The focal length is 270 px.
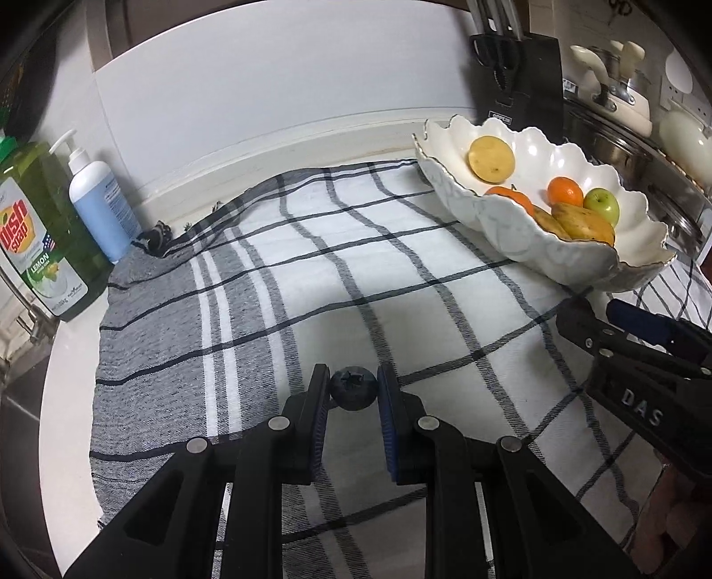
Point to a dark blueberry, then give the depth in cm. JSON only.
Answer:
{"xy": [353, 389], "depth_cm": 10.7}

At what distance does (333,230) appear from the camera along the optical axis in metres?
0.24

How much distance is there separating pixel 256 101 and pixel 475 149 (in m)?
0.26

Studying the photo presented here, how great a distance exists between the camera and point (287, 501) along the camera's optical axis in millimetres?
108

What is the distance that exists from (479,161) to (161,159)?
0.38m

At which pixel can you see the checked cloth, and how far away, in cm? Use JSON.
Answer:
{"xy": [266, 289], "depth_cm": 19.9}

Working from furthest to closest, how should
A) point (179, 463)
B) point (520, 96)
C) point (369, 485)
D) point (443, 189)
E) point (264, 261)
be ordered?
point (520, 96) → point (264, 261) → point (443, 189) → point (369, 485) → point (179, 463)

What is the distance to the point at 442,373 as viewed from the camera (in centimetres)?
14.8

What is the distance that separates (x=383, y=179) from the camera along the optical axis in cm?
28.8

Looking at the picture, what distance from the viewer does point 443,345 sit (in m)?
0.16

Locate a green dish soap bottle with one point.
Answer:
(39, 232)

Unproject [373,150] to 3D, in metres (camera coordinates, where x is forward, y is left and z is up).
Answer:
(0.344, -0.029, 0.214)

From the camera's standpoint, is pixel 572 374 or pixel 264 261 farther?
pixel 264 261

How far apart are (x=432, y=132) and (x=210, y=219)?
0.25 m

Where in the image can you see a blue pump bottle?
[96,200]

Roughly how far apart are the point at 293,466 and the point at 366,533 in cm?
7.8

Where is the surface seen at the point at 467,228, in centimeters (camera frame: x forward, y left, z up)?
(22.8, -10.4, 6.7)

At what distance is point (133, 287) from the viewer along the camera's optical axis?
0.693 feet

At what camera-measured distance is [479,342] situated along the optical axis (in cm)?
15.7

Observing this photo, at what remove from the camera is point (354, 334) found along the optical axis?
0.556ft

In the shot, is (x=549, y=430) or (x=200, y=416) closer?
(x=549, y=430)
